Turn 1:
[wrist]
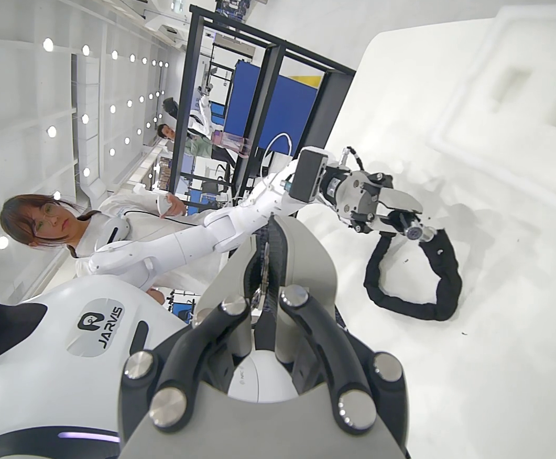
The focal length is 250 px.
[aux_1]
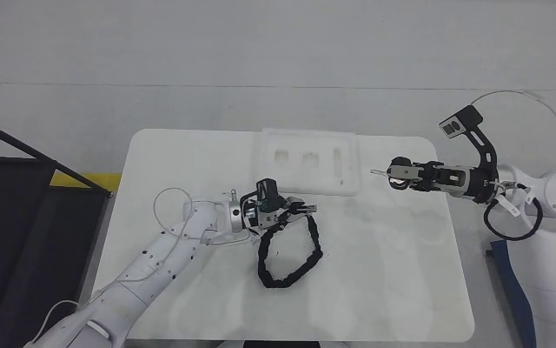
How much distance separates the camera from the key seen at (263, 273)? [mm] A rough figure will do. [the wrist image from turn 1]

115 mm.

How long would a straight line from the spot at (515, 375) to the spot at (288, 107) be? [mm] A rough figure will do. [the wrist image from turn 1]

2313 mm.

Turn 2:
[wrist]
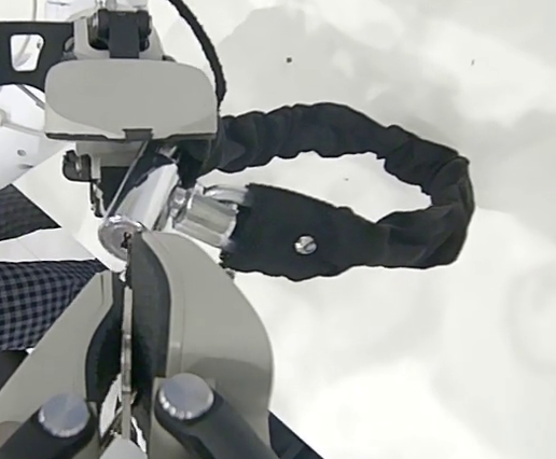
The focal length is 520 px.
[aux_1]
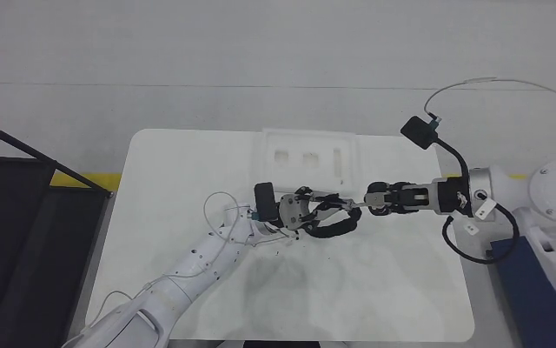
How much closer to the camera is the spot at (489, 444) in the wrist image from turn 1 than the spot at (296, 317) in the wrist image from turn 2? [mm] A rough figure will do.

209 mm.

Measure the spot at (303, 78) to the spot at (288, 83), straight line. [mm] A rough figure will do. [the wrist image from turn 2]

14 mm.

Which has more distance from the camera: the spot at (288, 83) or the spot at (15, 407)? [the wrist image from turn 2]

The spot at (288, 83).

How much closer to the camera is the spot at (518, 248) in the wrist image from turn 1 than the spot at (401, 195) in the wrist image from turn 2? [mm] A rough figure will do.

124 mm.

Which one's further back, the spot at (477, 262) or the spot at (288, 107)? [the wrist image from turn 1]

The spot at (288, 107).

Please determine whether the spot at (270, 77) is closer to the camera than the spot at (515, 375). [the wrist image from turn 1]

No.

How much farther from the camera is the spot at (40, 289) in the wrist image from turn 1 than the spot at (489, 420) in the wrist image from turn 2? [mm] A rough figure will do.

3233 mm.

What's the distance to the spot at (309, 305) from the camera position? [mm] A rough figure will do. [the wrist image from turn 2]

470 mm.

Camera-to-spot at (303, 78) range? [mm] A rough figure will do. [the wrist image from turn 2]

439 mm.

